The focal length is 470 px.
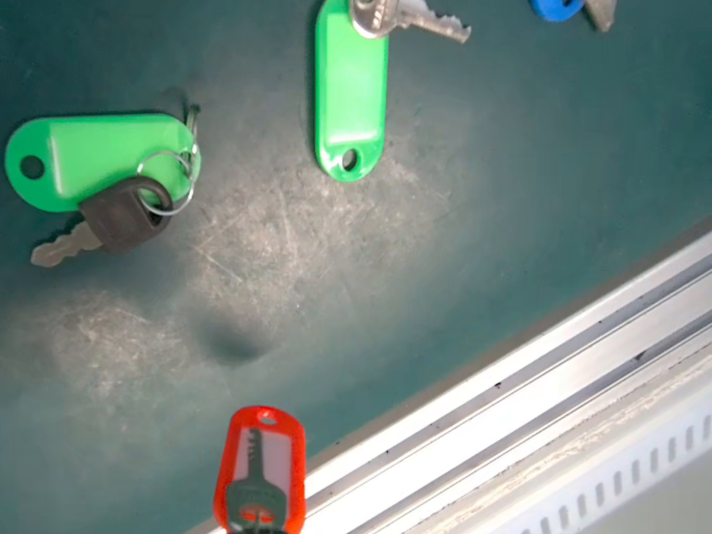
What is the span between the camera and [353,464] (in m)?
0.197

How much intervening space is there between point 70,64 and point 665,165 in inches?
8.30

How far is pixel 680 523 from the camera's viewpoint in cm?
33.1

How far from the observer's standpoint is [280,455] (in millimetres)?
111

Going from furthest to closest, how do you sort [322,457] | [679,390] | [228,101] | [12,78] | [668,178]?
[679,390] > [668,178] > [322,457] > [228,101] > [12,78]

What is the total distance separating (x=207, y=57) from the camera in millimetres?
118

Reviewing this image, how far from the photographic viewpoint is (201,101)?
12.1 centimetres

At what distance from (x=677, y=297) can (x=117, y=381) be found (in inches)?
9.44

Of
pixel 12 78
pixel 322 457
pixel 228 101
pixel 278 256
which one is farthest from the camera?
pixel 322 457

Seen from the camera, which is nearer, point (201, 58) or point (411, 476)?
point (201, 58)

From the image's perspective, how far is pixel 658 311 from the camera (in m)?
0.243

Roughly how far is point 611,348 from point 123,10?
233 millimetres

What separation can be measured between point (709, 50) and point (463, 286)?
0.372 ft

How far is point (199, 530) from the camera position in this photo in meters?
0.175

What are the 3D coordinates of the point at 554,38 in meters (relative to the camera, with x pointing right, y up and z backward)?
(0.059, 0.067, -0.164)

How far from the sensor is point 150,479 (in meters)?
0.157

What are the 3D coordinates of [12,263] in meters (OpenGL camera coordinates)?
(-0.094, 0.001, -0.112)

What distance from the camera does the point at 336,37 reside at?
128 millimetres

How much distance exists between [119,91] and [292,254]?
2.67 inches

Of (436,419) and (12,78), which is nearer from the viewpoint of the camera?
(12,78)

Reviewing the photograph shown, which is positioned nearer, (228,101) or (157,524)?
(228,101)

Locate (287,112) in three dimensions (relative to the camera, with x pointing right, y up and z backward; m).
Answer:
(-0.021, 0.041, -0.133)

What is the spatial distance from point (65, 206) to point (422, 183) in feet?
0.358
